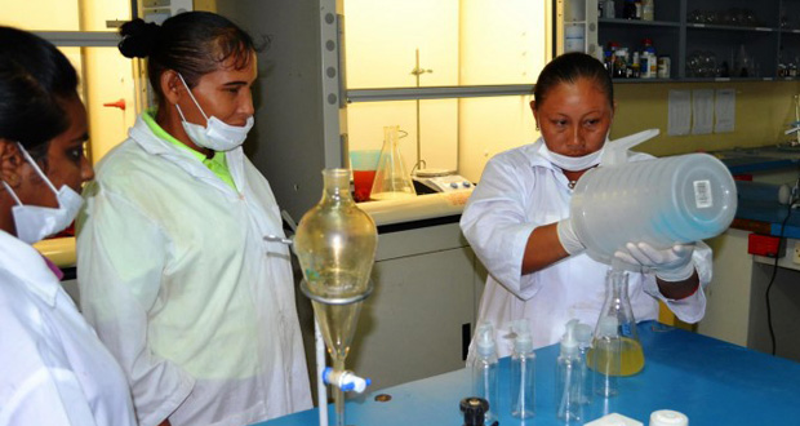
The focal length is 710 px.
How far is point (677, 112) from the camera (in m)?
4.465
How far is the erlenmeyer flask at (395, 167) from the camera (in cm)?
277.0
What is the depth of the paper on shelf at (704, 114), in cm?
457.0
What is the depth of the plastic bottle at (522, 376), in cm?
121.3
